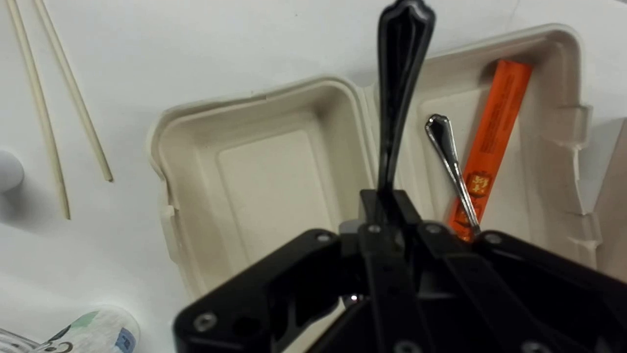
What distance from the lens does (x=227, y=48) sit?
29.8cm

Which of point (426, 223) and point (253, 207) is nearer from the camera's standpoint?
point (426, 223)

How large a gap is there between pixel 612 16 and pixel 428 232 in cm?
27.0

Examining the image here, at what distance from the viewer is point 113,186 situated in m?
0.336

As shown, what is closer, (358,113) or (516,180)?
(358,113)

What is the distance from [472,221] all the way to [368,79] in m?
0.148

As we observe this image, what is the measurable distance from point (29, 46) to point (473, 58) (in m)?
0.366

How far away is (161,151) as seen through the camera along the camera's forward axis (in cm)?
25.3

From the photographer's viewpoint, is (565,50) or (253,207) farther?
(253,207)

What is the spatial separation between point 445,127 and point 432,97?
2.7 cm

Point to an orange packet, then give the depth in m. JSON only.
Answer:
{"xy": [497, 123], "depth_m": 0.285}

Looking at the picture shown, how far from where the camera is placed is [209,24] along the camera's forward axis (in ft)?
0.965

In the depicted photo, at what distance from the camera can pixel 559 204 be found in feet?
0.963

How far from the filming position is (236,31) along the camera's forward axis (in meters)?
0.294

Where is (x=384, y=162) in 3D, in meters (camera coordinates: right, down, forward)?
(0.030, -0.007, 0.159)

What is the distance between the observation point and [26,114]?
325 mm

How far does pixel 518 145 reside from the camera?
0.967ft

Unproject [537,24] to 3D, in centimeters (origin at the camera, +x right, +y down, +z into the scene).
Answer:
(16.9, -11.7, 27.5)
